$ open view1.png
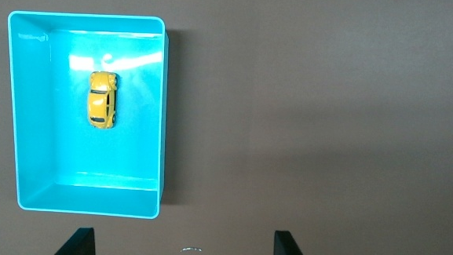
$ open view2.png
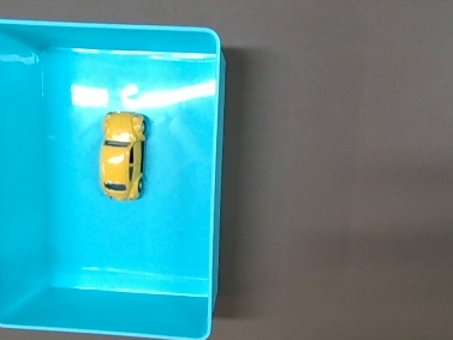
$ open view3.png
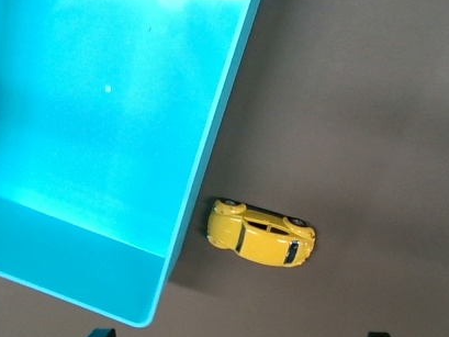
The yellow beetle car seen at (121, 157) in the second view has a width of 2in.
